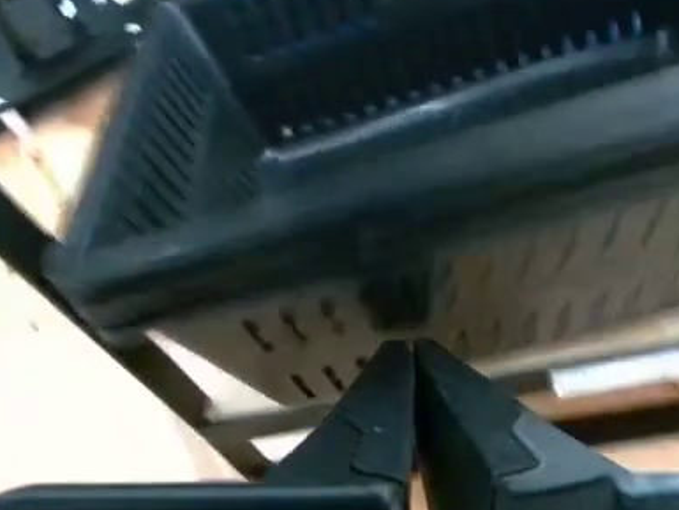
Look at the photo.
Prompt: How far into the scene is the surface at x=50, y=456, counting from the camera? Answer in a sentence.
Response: It's about 209 mm away.

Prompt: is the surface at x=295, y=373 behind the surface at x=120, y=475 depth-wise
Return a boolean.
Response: false

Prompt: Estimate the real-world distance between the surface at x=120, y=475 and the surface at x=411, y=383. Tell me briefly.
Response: 150 mm

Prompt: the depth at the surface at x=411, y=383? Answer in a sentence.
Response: It's 83 mm away.

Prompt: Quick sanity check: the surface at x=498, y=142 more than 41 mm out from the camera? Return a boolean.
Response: true

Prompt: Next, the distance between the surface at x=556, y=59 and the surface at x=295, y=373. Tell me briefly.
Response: About 144 mm apart.

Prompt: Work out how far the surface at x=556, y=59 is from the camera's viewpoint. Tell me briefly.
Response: Somewhere near 197 mm.

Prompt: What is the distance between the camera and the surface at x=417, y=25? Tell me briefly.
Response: Looks like 184 mm.

